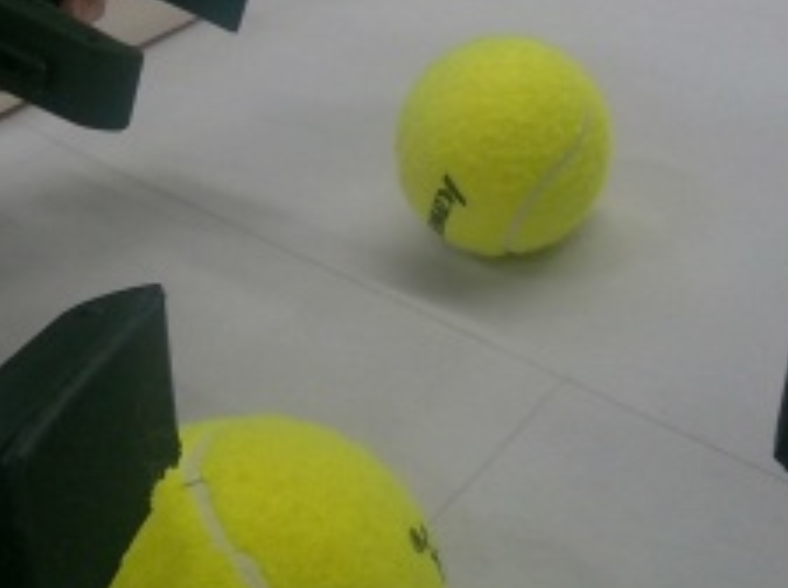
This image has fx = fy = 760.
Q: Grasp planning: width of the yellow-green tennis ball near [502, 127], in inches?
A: 2.5 inches.
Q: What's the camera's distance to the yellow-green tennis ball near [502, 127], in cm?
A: 20.9 centimetres.
